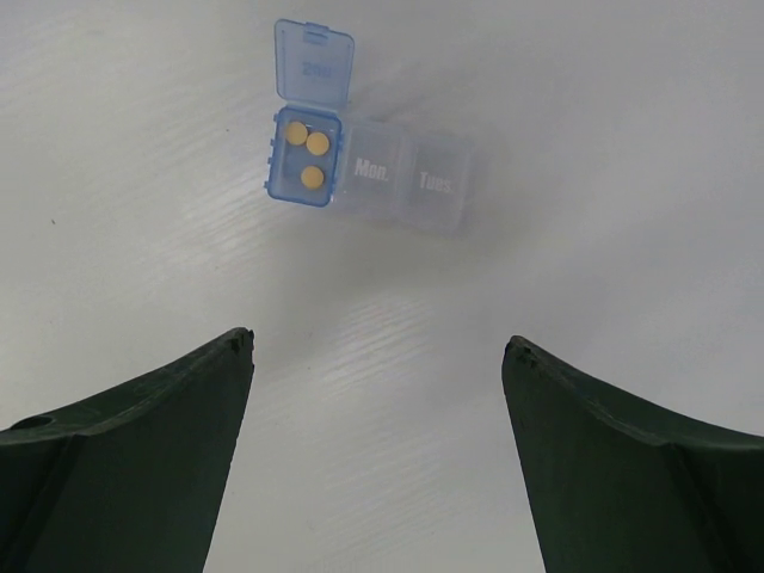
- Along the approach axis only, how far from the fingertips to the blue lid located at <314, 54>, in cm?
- 8.7 cm
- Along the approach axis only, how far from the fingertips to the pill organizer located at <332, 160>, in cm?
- 9.2 cm
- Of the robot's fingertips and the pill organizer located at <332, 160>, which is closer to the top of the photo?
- the pill organizer located at <332, 160>
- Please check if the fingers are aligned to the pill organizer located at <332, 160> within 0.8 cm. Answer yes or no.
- no
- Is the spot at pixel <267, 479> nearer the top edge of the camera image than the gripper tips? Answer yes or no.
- no
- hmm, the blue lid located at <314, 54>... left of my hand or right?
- left
